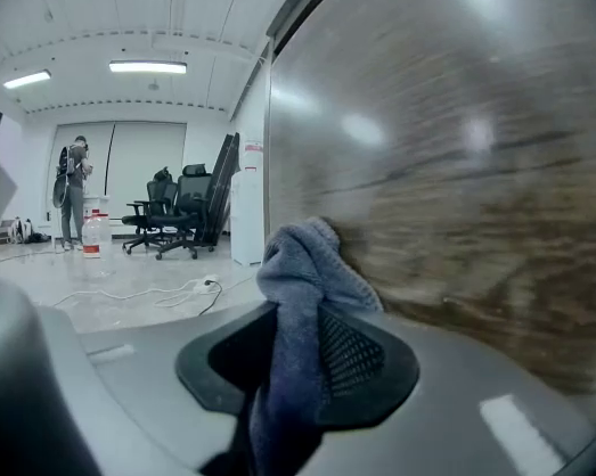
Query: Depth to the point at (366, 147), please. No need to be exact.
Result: 0.07 metres
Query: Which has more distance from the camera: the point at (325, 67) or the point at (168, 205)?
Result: the point at (168, 205)
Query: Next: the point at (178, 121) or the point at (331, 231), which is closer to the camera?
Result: the point at (331, 231)
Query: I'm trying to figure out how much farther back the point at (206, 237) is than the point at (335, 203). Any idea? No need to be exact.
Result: 2.03 metres
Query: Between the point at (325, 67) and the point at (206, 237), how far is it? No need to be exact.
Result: 2.38 metres
